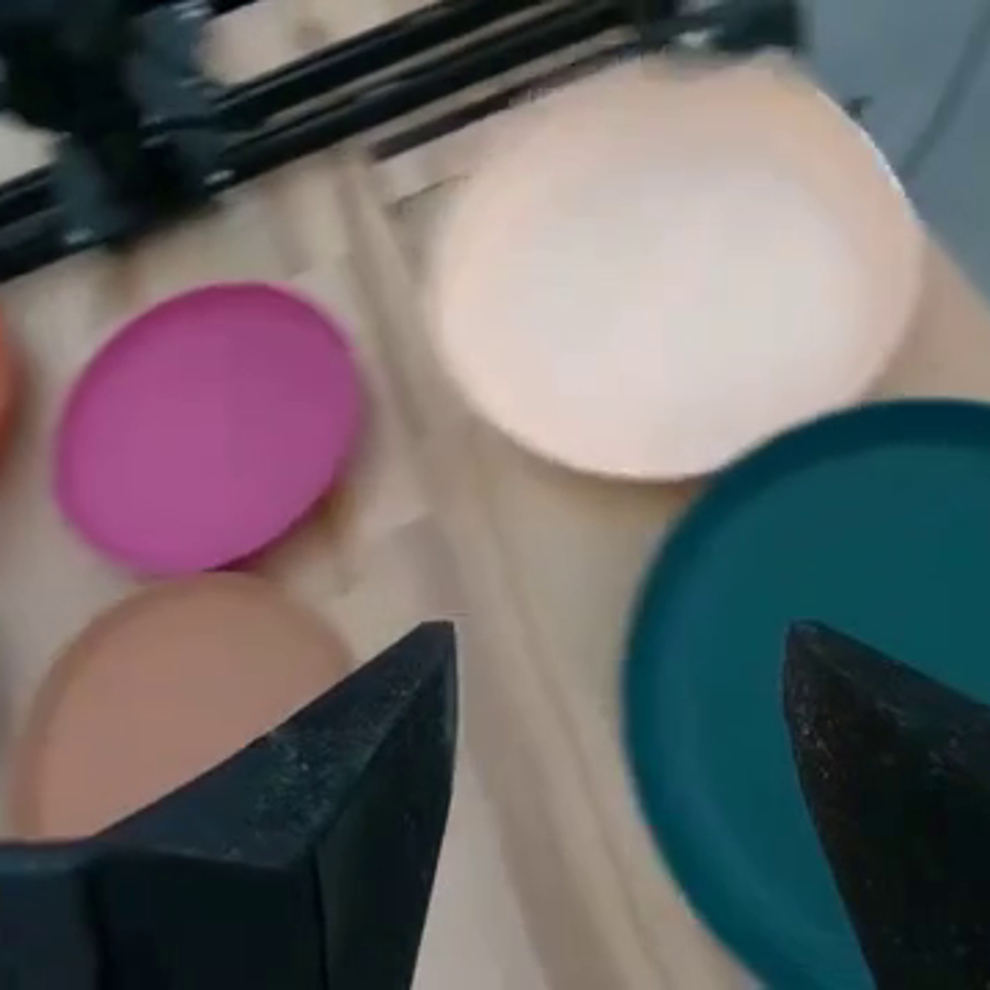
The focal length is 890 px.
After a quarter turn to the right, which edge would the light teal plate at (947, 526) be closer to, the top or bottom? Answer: bottom
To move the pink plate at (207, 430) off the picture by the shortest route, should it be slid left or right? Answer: left
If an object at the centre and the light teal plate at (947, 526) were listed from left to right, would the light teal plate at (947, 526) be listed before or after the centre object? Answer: after
